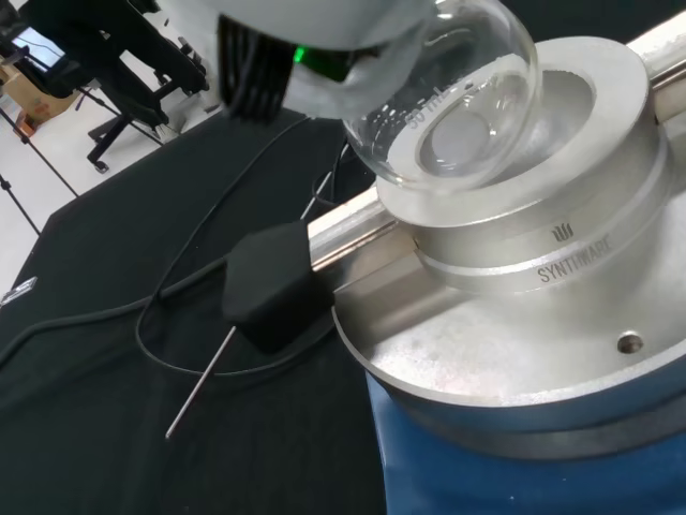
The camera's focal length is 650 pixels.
What depth does the camera see the surface at x=192, y=87 at (inches)? Number only.
117.3

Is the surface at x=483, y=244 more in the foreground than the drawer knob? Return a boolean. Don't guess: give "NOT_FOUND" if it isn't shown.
NOT_FOUND

Point to the silver block, then give the depth in inches. Don't guess: give "NOT_FOUND" if it isn't shown.
x=557, y=247, 6.4 inches

Estimate, in the real 3D scene, the distance from the surface at x=210, y=414 to the surface at x=57, y=28. Report lengths in inches. Number only.
103.2

